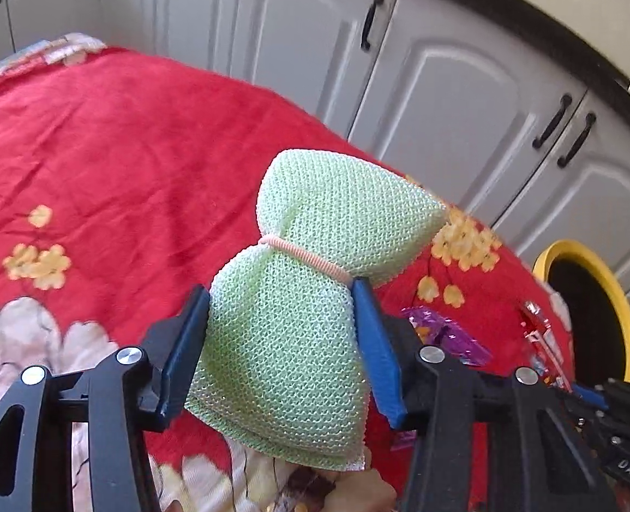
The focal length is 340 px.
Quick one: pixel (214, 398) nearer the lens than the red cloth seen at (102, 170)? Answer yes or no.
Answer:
yes
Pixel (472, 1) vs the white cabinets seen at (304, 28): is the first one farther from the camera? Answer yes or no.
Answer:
no
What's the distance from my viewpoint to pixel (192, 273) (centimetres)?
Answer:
about 17.7 cm
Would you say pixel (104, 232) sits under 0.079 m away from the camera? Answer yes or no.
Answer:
no
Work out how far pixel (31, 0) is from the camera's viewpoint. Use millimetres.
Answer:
about 612 mm
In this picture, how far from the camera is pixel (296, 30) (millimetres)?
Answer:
about 637 mm
